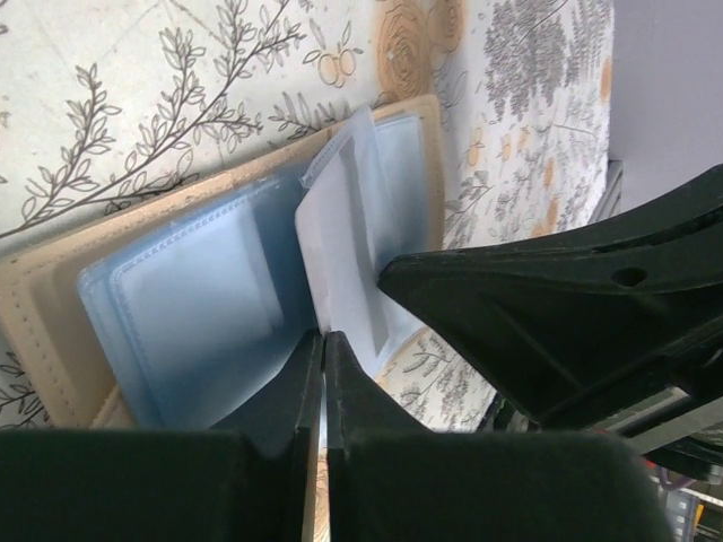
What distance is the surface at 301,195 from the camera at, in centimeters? 14.2 centimeters.
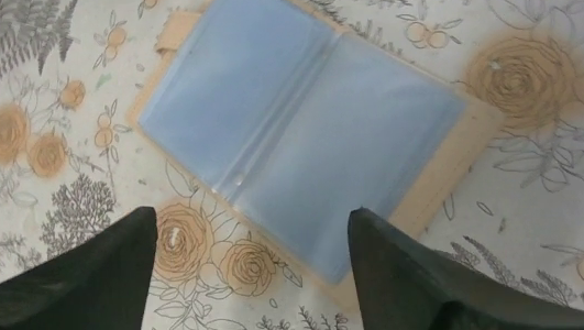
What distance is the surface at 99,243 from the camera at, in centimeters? 10.5 centimeters.
